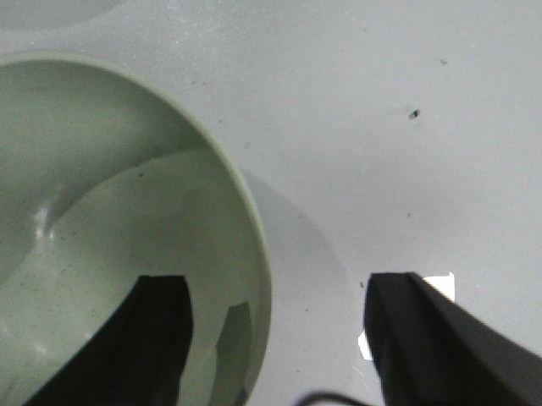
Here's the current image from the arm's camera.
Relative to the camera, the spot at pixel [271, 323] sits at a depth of 7.2 inches.
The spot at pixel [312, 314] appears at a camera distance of 7.1 inches.
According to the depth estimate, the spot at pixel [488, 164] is 6.6 inches from the camera.
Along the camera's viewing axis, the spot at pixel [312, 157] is 6.9 inches out.
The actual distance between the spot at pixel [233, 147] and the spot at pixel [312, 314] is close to 3.1 inches.
